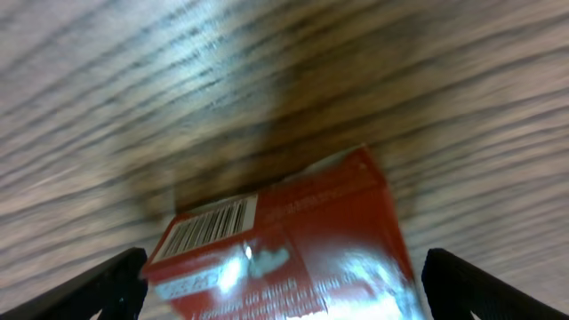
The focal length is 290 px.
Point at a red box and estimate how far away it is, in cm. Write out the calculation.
Position in the image: (291, 252)
Edges: (165, 298), (399, 231)
Span in pixels = √((399 − 165)² + (298 − 231)²) = 243 px
Actual span ≈ 6.6 cm
Depth = focal length × actual span / span in pixels = 290 × 6.6 / 243 = 7.9 cm
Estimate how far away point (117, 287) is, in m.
0.080
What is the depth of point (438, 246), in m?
0.113
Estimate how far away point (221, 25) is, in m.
0.077
